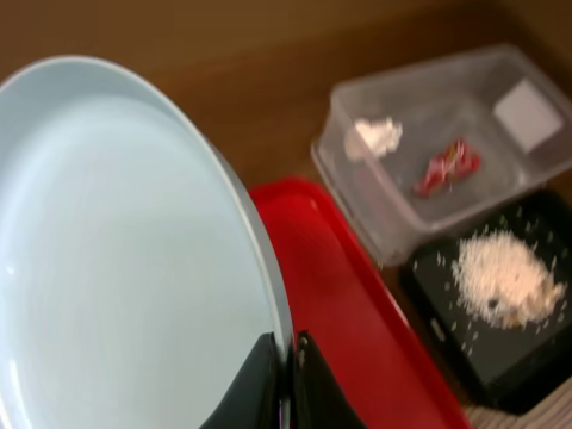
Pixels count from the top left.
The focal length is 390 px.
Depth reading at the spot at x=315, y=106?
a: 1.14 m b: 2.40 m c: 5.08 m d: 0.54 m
d
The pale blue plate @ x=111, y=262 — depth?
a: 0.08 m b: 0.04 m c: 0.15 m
c
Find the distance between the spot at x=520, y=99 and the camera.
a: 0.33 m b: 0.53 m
b
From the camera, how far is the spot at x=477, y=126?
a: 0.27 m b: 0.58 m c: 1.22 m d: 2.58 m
b
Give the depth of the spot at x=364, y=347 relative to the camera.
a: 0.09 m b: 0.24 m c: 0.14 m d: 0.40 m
d
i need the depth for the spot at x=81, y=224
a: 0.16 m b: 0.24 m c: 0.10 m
a
